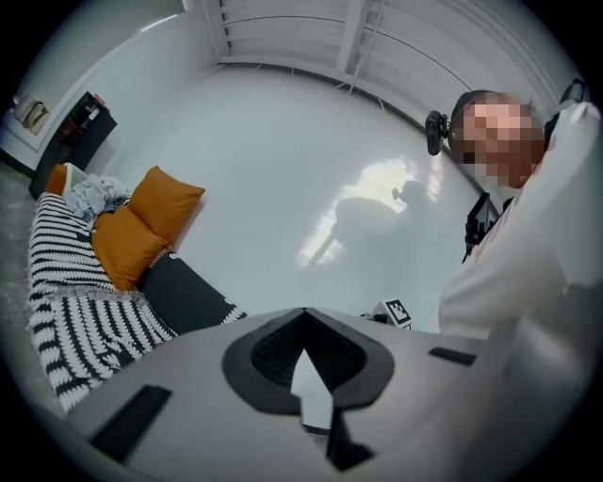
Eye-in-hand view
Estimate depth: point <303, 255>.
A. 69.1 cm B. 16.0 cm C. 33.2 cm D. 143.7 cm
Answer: A
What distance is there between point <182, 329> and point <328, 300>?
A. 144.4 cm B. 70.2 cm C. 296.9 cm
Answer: B
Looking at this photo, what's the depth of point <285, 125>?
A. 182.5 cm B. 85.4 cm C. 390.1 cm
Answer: B
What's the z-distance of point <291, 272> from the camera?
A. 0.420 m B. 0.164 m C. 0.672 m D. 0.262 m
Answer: C
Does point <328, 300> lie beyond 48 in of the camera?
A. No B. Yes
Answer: A
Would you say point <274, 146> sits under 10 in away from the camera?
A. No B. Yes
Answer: A
